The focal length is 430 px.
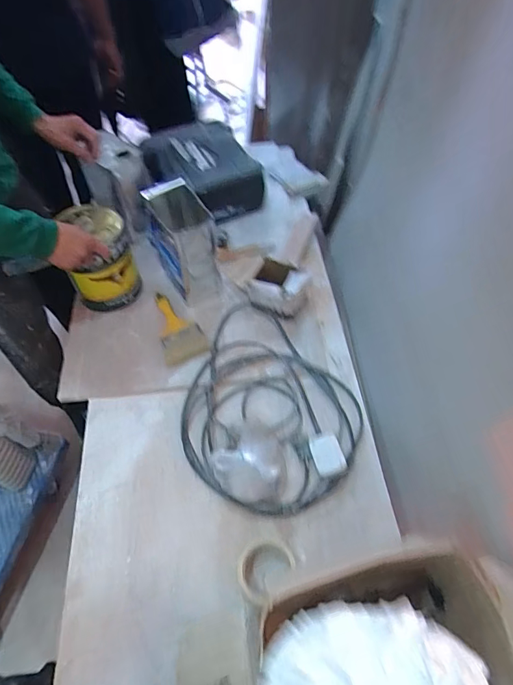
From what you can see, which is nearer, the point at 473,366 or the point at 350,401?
the point at 350,401

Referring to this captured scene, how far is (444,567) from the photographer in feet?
1.857

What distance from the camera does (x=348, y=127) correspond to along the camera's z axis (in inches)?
56.30

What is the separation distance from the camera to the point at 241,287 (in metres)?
1.062

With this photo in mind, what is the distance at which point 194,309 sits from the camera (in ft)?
3.534

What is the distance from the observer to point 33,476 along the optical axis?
1208 mm

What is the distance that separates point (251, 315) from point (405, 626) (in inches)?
31.29

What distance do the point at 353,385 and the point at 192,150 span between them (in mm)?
784

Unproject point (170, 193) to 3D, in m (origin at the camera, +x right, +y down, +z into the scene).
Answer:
(-0.196, -0.340, 0.978)

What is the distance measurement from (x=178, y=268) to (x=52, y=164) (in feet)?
1.911

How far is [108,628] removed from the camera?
0.709m

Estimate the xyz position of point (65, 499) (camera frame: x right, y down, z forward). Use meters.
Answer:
(-0.568, 0.466, 1.275)

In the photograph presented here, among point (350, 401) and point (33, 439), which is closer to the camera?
point (350, 401)

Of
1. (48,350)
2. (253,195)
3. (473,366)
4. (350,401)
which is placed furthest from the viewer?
(473,366)

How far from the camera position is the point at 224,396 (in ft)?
3.120

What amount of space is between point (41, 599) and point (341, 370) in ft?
3.310

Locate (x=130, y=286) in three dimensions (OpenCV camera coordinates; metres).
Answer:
(-0.309, -0.136, 1.051)

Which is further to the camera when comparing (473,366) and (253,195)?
(473,366)

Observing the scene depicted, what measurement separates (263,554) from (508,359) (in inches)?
38.61

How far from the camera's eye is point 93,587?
74.5cm

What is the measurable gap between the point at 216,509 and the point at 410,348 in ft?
3.041

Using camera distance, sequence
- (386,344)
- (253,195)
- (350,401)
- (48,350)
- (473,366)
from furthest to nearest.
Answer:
(386,344)
(473,366)
(253,195)
(48,350)
(350,401)

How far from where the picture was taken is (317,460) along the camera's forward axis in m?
0.853
